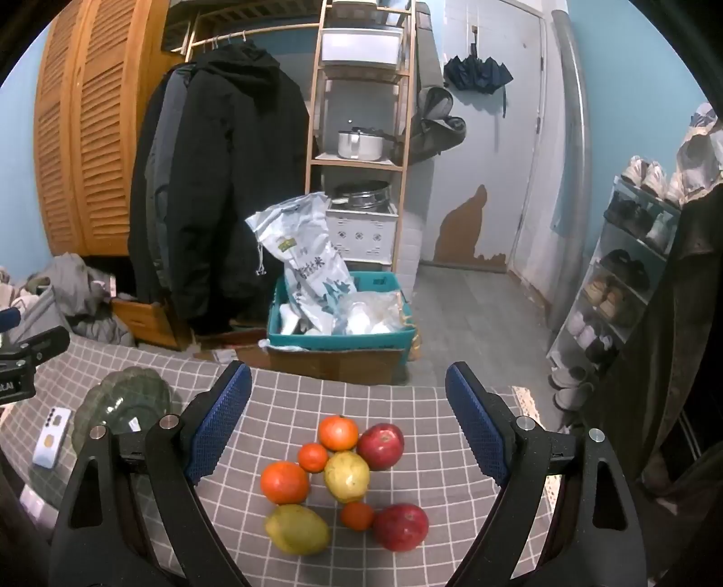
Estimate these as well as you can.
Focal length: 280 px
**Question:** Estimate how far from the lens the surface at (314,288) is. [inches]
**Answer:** 26 in

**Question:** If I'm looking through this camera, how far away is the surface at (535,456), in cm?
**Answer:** 5 cm

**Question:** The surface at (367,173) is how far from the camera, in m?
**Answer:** 1.04 m

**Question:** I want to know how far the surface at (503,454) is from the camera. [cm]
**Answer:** 6 cm

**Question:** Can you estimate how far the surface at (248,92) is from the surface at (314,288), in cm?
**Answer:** 58 cm

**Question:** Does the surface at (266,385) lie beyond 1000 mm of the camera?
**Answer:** no

